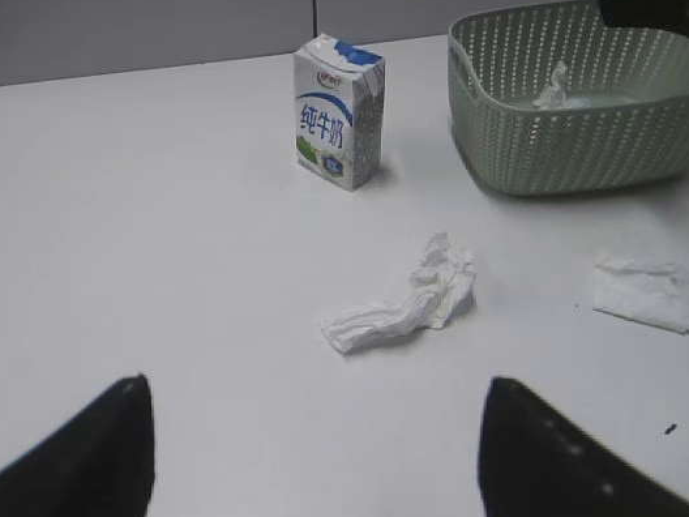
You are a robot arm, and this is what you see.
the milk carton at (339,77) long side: 0.116 metres
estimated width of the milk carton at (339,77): 0.069 metres
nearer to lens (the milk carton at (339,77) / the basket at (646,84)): the milk carton
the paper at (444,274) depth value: 0.434 metres
